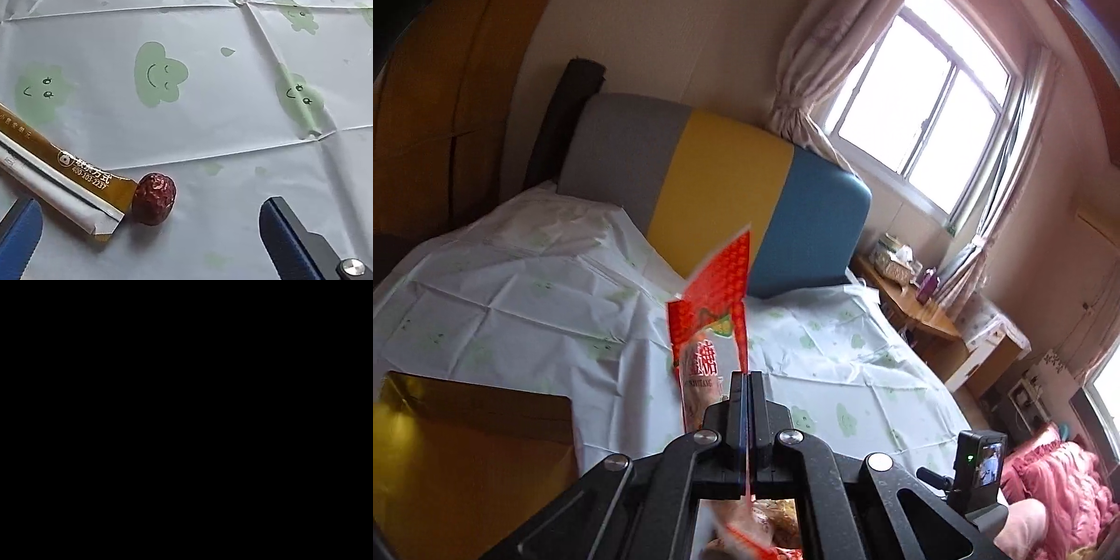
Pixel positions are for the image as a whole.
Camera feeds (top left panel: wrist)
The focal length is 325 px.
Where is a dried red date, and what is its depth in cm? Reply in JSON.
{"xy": [155, 198], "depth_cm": 18.7}
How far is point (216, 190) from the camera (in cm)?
21.0
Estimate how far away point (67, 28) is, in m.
0.297
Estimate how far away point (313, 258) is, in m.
0.072
